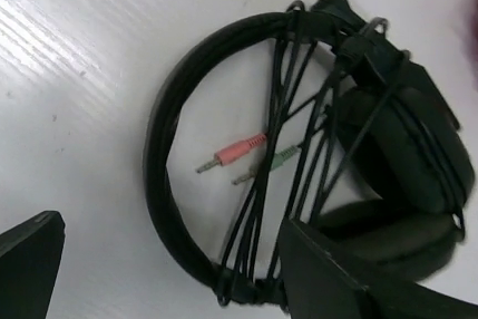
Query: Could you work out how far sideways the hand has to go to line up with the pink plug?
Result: 1.4 inches right
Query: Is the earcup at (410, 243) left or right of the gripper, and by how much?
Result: 4.8 inches right
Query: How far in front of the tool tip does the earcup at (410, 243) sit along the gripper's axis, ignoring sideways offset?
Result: about 1.3 inches
